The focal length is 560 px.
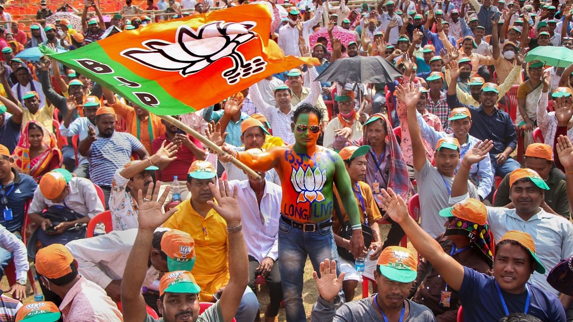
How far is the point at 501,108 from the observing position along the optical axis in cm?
1009

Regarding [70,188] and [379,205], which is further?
[70,188]

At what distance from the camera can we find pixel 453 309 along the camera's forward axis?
4.06 metres

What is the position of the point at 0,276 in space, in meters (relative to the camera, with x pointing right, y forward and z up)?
(-2.86, 5.56, -1.16)

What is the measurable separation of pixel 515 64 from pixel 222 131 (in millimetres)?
6914

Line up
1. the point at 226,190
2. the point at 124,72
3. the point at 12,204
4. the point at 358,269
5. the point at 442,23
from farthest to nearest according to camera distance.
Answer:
the point at 442,23 → the point at 12,204 → the point at 358,269 → the point at 124,72 → the point at 226,190

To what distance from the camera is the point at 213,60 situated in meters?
4.57

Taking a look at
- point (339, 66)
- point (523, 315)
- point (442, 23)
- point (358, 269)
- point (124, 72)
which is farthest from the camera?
point (442, 23)

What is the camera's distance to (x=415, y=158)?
5500mm

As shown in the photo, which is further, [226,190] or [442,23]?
[442,23]

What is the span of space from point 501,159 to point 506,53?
537cm

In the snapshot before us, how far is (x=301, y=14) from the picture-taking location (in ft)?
57.7

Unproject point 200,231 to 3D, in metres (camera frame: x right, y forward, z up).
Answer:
(-0.78, 5.02, -0.64)

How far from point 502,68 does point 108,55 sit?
9.79 meters

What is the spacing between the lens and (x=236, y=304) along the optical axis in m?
3.62

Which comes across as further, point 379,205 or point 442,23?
point 442,23

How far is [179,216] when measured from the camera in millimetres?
5074

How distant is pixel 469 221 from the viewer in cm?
423

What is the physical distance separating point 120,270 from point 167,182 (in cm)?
240

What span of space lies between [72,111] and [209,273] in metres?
4.89

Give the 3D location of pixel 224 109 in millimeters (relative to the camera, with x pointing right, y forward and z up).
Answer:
(-802, 7258, 674)

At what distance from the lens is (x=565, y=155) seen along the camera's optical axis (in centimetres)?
479

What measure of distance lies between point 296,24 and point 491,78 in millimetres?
4655
